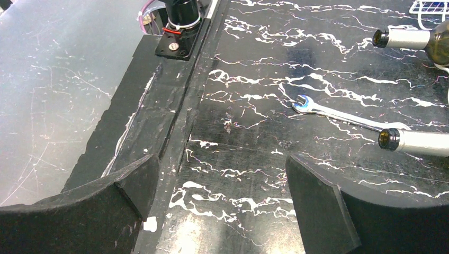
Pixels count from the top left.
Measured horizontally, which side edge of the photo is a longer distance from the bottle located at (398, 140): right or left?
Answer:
left
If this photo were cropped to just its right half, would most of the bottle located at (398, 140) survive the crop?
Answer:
yes
